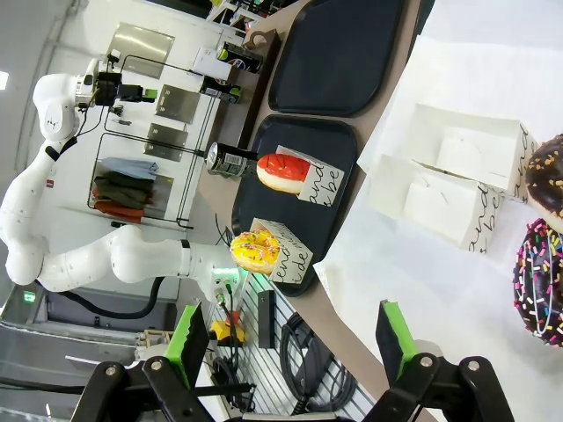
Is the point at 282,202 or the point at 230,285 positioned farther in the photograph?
the point at 230,285

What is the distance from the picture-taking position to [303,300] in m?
0.448

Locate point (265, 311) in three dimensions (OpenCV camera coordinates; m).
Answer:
(-0.044, 0.243, 0.798)

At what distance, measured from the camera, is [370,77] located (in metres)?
0.400

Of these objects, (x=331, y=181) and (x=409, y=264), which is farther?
(x=331, y=181)

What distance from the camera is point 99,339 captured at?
11.328 feet

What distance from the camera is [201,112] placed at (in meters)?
3.704

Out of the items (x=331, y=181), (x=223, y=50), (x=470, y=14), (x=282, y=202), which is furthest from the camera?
(x=223, y=50)

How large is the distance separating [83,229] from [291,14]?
394.3cm

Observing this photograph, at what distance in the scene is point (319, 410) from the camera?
1.845ft

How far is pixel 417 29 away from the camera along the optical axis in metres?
0.324

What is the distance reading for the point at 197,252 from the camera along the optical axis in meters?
0.943

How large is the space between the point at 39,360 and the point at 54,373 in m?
0.255

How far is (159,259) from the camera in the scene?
863mm

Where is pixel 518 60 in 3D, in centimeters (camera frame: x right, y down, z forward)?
(21.7, -14.5, 20.8)

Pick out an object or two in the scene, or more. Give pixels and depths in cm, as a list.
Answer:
- sprinkled donut (538, 290): 15.6 cm
- dark donut (549, 180): 14.3 cm
- white paper (396, 290): 29.7 cm

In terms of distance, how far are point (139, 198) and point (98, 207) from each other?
0.552 meters

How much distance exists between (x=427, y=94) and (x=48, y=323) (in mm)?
4502
